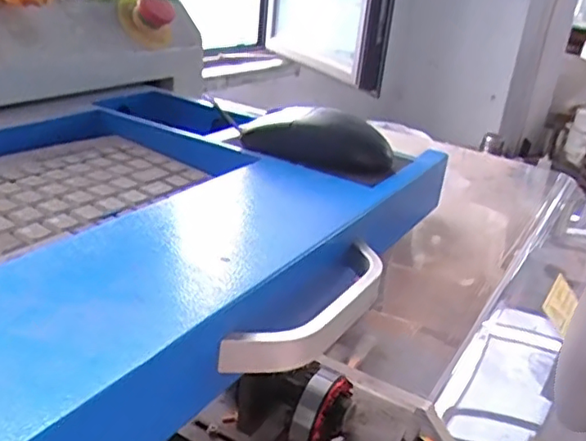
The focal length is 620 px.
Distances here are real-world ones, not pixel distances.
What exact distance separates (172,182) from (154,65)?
0.224 m

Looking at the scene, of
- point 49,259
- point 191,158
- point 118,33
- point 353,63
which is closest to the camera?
point 49,259

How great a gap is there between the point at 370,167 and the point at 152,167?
0.159m

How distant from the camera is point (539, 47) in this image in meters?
2.469

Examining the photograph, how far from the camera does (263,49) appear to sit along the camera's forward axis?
1.956 metres

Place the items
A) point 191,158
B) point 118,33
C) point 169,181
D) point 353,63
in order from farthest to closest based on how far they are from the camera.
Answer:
1. point 353,63
2. point 118,33
3. point 191,158
4. point 169,181

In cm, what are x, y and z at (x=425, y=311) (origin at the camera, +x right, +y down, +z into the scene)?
(38.2, 26.4, 177.9)

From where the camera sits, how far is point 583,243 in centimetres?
142.2

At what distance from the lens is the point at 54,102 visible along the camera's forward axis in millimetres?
509

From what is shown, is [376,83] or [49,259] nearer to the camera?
[49,259]

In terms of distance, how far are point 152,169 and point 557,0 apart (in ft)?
7.656

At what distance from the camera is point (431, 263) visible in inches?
64.80

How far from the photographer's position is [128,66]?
58.9cm

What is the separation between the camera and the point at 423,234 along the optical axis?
1.604m

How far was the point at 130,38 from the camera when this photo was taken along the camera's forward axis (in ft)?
1.911

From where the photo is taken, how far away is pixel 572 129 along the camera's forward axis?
2.347m

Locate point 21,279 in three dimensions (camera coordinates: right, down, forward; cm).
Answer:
(-11.7, 2.6, 26.6)

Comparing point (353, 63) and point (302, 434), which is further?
point (353, 63)

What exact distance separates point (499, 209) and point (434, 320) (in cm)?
40.1

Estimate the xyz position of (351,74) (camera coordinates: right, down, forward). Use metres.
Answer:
(0.150, -0.375, 1.589)

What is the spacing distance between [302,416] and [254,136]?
11.61 inches

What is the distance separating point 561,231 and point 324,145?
106.9 cm
